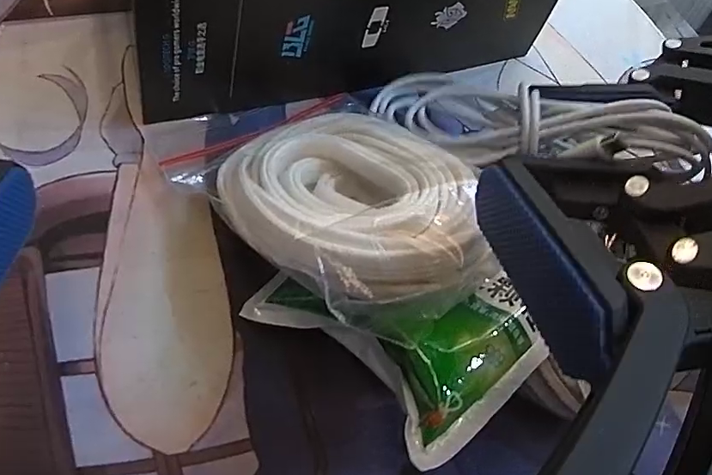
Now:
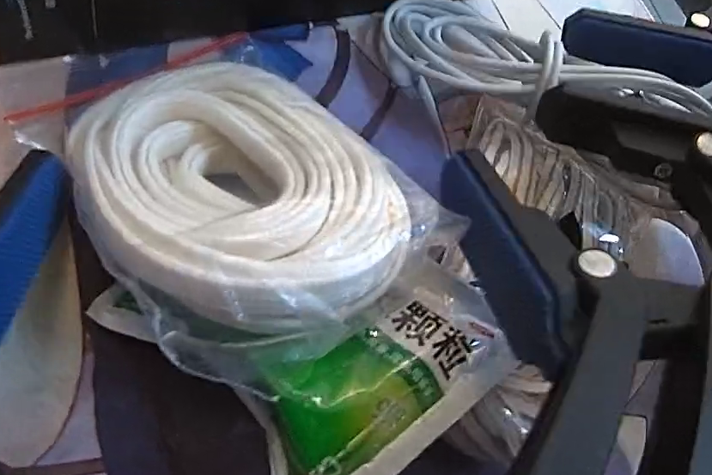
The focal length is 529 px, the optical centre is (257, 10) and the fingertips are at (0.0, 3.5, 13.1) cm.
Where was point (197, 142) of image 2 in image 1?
[326, 172]
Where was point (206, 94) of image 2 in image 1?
[330, 136]
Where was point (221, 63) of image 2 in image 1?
[334, 114]
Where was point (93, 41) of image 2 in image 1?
[226, 102]
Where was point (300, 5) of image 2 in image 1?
[386, 69]
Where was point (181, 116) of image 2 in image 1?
[310, 154]
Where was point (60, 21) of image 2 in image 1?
[202, 86]
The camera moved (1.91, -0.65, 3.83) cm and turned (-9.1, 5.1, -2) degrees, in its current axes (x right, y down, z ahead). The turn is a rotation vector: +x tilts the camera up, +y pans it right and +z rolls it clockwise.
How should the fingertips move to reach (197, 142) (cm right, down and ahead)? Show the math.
Match in image 1: (326, 172)
Lens distortion: small
With the camera's turn undone = (326, 172) rotated by (9.1, -5.1, 2) degrees = (273, 84)
Disparity in x = 273 - 197 = 76 px
Pixels from centre = 273 - 257 = 16 px
Depth = (focal length × move right - pixels from centre × move ahead) / disparity = (529 × 1.91 - 16 × 3.83) / 76 = (1010.39 - 61.28) / 76 = 949.11 / 76 = 12.5 cm
Right of the camera = (x - centre x) × depth / focal length = (197 - 257) × 12.5 / 529 = -1.4 cm
Down from the camera = (y - centre y) × depth / focal length = (142 - 10) × 12.5 / 529 = 3.1 cm
From the fingertips = (right, down, depth) - fingertips = (-1.4, 3.1, 12.5) - (0.0, 3.5, 13.1) = (-1.4, -0.4, -0.6) cm
Between the fingers? yes
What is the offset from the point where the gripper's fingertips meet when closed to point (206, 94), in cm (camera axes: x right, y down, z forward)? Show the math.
Match in image 1: (330, 136)
Lens distortion: small
With the camera's turn undone = (330, 136) rotated by (9.1, -5.1, 2) degrees = (278, 51)
Disparity in x = 278 - 206 = 72 px
Pixels from centre = 278 - 257 = 21 px
Depth = (focal length × move right - pixels from centre × move ahead) / disparity = (529 × 1.91 - 21 × 3.83) / 72 = (1010.39 - 80.43) / 72 = 929.96 / 72 = 12.9 cm
Right of the camera = (x - centre x) × depth / focal length = (206 - 257) × 12.9 / 529 = -1.2 cm
Down from the camera = (y - centre y) × depth / focal length = (94 - 10) × 12.9 / 529 = 2.0 cm
From the fingertips = (right, down, depth) - fingertips = (-1.2, 2.0, 12.9) - (0.0, 3.5, 13.1) = (-1.2, -1.5, -0.2) cm
Between the fingers? maybe
